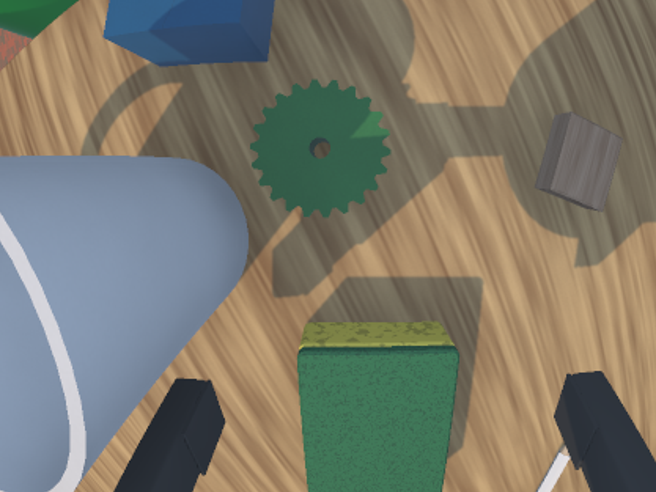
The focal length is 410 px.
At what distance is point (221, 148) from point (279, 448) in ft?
0.452

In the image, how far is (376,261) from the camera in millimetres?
161

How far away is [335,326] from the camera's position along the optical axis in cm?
16.0

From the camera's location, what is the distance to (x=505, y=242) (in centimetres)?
15.7

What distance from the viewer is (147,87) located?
151 mm

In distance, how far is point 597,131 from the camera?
131 mm

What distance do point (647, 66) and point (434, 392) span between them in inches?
7.02

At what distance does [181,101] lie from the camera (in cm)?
15.2

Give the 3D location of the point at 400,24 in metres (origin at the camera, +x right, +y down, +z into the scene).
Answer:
(0.026, -0.088, 0.143)

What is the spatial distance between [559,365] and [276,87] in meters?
0.176

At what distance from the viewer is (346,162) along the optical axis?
0.132 metres

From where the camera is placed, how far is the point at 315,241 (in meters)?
0.160

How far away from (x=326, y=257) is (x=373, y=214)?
2.5 cm

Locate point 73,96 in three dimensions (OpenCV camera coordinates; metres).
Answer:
(-0.115, -0.068, 0.152)

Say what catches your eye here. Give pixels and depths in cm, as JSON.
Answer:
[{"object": "mug", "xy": [85, 282], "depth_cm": 5.6}, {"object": "block", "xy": [579, 161], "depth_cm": 13.4}, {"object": "gear", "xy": [309, 124], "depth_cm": 13.1}, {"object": "sponge", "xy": [376, 418], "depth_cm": 14.0}]
